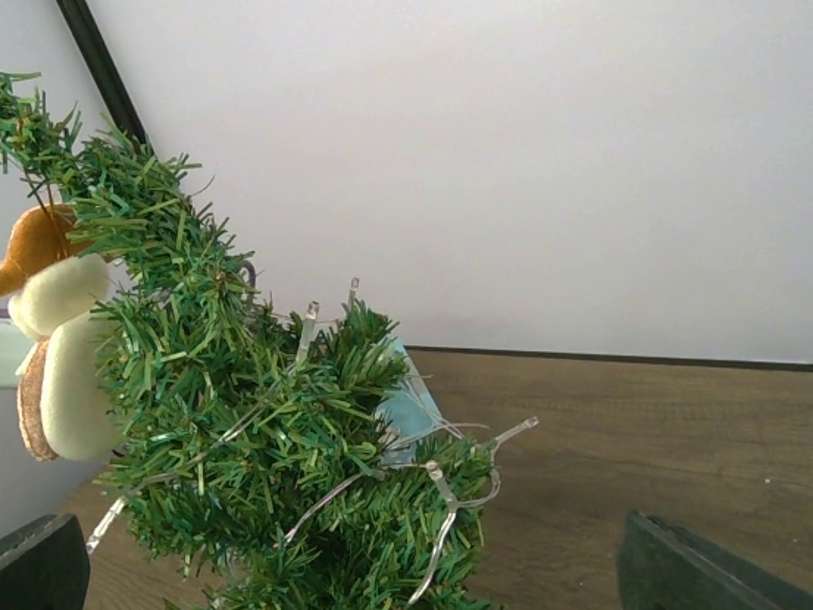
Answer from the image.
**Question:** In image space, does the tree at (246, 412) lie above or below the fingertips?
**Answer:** The tree at (246, 412) appears above the fingertips in the picture.

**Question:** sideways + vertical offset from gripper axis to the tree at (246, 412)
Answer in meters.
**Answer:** To center the tree at (246, 412) on the tool axis, the gripper moves 0.039m to the left and 0.046m down.

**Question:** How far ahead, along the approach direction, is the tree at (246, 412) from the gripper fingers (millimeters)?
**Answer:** The along-axis distance from the fingertips to the tree at (246, 412) works out to 115mm.

